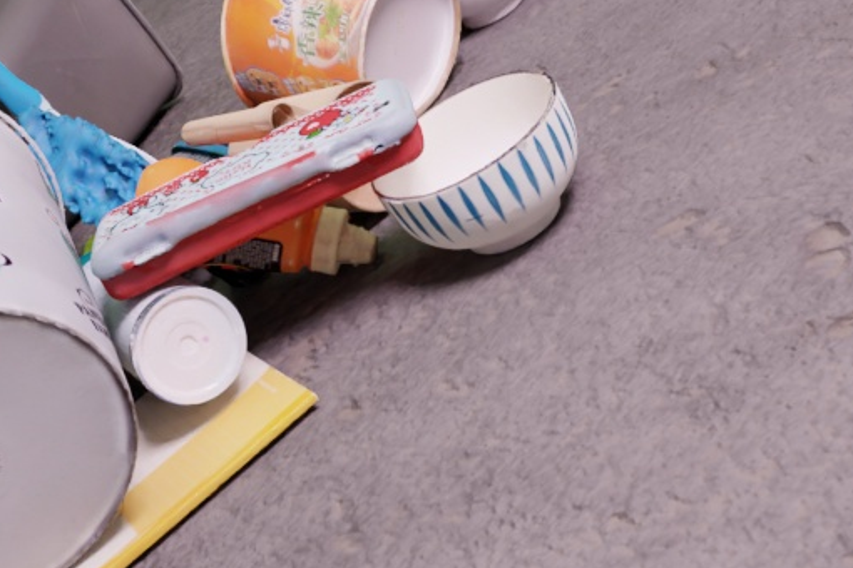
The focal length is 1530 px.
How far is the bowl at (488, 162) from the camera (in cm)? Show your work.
Edge pixels: (373, 183), (571, 183)
Real size across the line of sight ≈ 11.1 cm
Apparent size = 571 − 373 = 198 px
Distance from the camera = focal length × real size / apparent size = 1530 × 11.1 / 198 = 85.8 cm
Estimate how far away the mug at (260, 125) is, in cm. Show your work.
Edge pixels: (180, 128), (382, 211)
Real size across the line of sight ≈ 14.1 cm
Apparent size = √((382 − 180)² + (211 − 128)²) = 218 px
Distance from the camera = focal length × real size / apparent size = 1530 × 14.1 / 218 = 99.0 cm
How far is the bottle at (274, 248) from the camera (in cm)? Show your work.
Edge pixels: (136, 187), (373, 262)
Real size across the line of sight ≈ 15.2 cm
Apparent size = √((373 − 136)² + (262 − 187)²) = 249 px
Distance from the camera = focal length × real size / apparent size = 1530 × 15.2 / 249 = 93.4 cm
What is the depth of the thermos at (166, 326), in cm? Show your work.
Edge pixels: (89, 263), (233, 383)
Real size across the line of sight ≈ 11.7 cm
Apparent size = √((233 − 89)² + (383 − 263)²) = 187 px
Distance from the camera = focal length × real size / apparent size = 1530 × 11.7 / 187 = 95.7 cm
